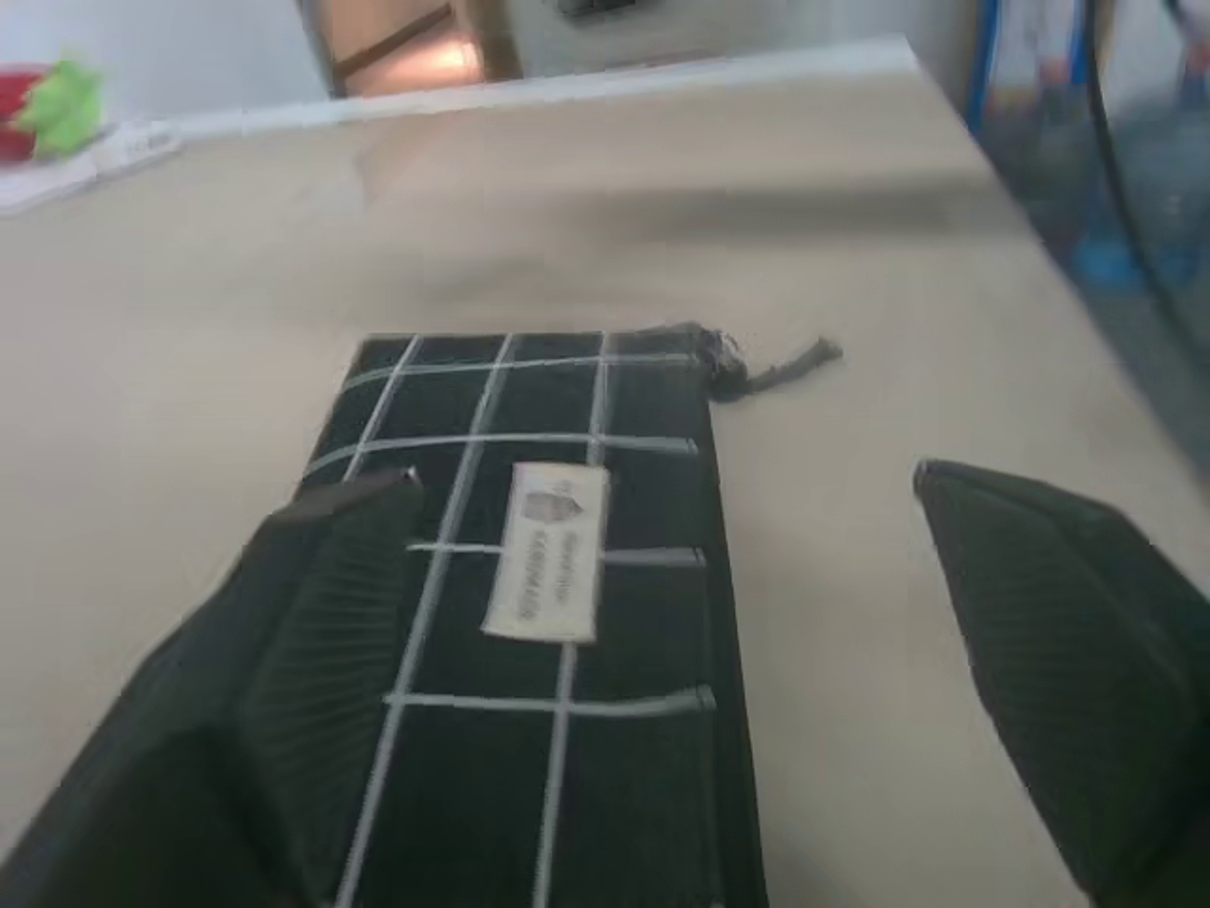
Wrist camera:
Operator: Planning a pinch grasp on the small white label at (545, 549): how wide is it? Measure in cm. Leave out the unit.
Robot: 2.4
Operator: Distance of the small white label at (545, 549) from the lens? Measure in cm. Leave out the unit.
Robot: 17.3
